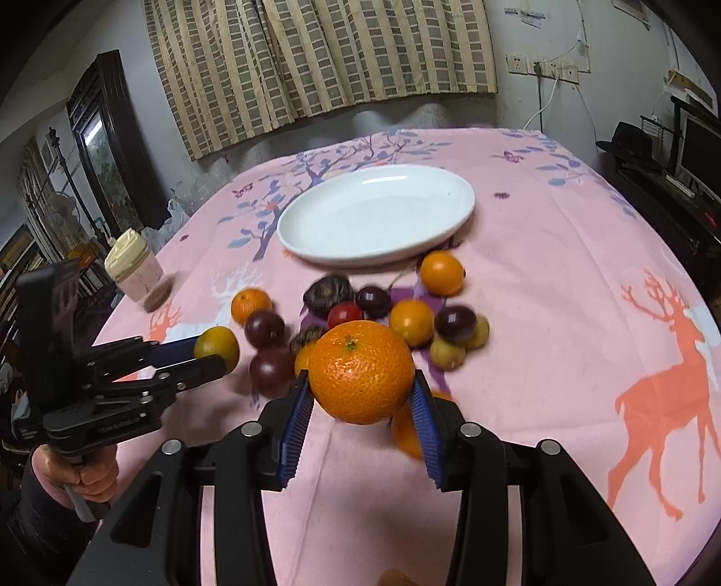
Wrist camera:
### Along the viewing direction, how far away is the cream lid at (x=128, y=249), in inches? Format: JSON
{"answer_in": 11.5}

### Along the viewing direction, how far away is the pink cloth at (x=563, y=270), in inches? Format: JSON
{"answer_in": 8.7}

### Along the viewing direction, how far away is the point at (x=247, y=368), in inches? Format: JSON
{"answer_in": 9.4}

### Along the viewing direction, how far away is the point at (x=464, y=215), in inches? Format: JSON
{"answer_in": 10.6}

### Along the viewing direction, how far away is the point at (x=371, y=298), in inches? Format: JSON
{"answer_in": 9.3}

